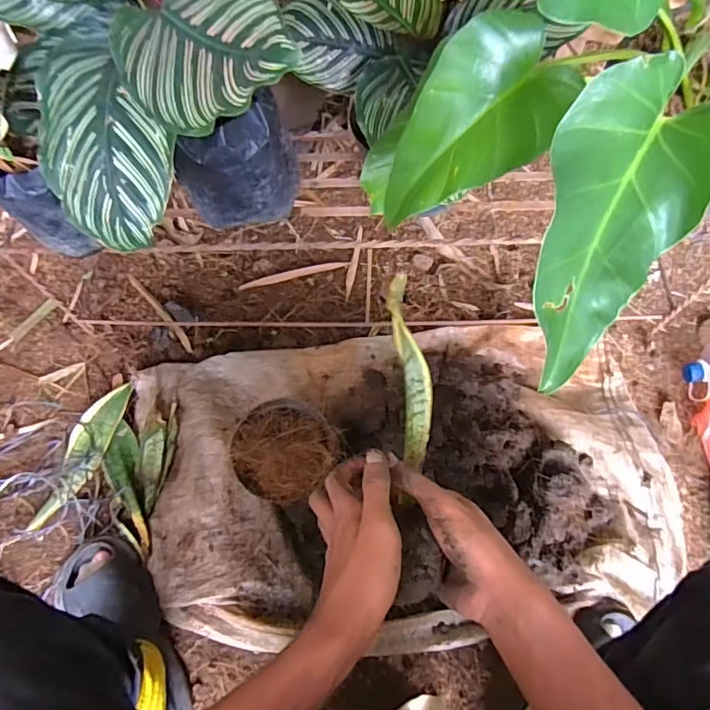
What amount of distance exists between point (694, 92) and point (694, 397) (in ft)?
1.760

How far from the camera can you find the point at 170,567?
76.7 cm

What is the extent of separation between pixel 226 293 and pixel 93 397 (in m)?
0.301

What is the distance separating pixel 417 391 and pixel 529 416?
425 millimetres

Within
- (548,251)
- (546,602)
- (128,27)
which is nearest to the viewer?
(548,251)

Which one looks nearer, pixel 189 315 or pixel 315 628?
pixel 315 628

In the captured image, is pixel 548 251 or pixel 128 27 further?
pixel 128 27

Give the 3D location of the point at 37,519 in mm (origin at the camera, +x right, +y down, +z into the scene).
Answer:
(-497, 257, 808)

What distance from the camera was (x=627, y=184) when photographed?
0.326 meters

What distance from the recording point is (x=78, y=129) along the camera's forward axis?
1.430ft

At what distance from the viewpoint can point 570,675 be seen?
0.328m

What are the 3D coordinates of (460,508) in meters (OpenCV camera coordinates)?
(0.078, 0.113, 0.381)

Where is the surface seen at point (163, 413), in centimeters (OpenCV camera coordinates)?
(-32.6, 10.0, 87.7)

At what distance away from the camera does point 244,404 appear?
87.9 centimetres

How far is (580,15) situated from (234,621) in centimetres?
77.1

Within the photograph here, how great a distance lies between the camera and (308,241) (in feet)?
3.493

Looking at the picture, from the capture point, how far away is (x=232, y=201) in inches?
25.52

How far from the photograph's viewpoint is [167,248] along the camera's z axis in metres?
1.040

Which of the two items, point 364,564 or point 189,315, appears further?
point 189,315

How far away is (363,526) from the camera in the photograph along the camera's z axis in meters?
0.357

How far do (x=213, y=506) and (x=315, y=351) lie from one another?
29.7 centimetres

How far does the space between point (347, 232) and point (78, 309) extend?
0.547 meters

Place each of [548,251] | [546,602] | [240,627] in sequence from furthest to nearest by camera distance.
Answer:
[240,627] > [546,602] > [548,251]
